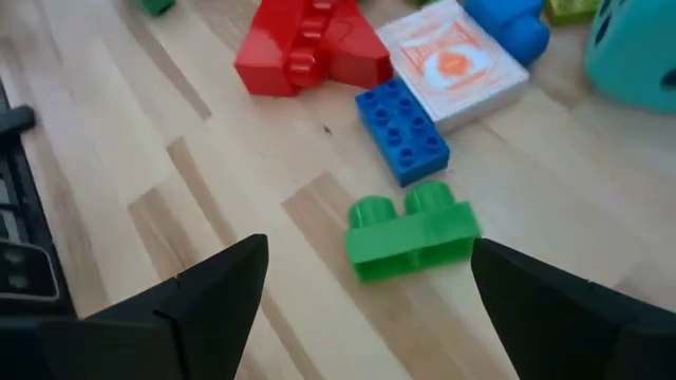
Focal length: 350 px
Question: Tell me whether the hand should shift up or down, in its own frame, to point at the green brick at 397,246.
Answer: down

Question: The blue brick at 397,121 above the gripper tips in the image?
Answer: yes

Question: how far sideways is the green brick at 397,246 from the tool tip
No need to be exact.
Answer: right: 2cm

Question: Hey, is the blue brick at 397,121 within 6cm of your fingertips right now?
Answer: no

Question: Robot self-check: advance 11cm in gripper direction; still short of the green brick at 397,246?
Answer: no

